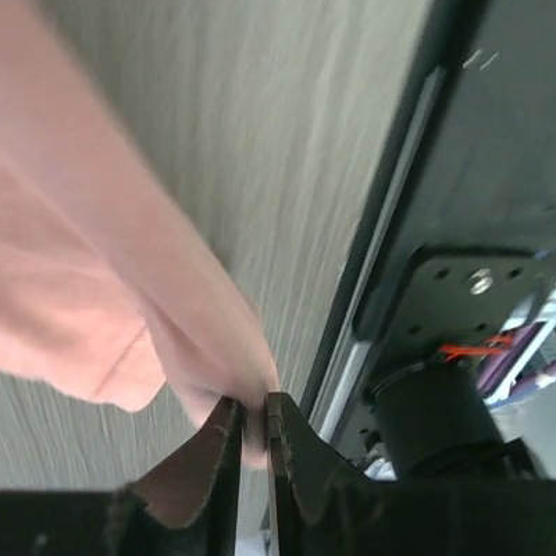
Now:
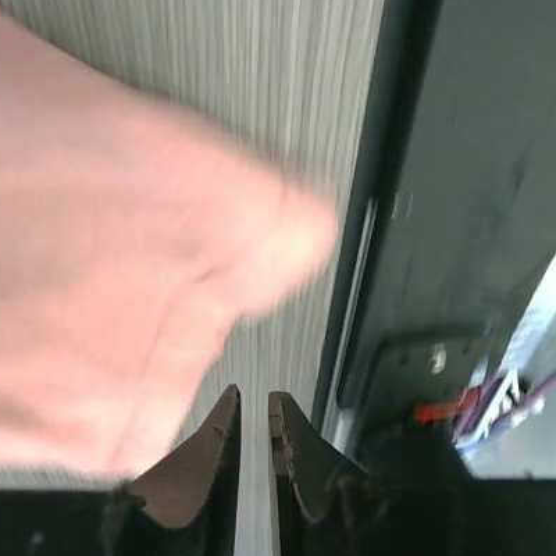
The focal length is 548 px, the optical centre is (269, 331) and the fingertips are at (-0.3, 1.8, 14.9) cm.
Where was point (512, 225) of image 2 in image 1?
out of view
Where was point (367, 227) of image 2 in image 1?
[427, 101]
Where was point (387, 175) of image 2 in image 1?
[467, 19]
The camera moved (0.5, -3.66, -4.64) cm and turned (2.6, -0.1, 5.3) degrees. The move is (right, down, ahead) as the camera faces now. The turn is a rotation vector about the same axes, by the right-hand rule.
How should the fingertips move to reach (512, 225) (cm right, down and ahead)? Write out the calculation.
Match in image 1: out of view, so can't triangulate
Estimated depth ≈ 26.3 cm
Right of the camera = (x − centre x) × depth ÷ focal length = (512 − 269) × 26.3 ÷ 548 = 11.7 cm
Down from the camera = (y − centre y) × depth ÷ focal length = (225 − 331) × 26.3 ÷ 548 = -5.1 cm
Offset = (right, down, depth) − fingertips = (11.7, -5.1, 26.3) − (-0.3, 1.8, 14.9) = (12.0, -6.9, 11.4) cm
Between the fingers? no
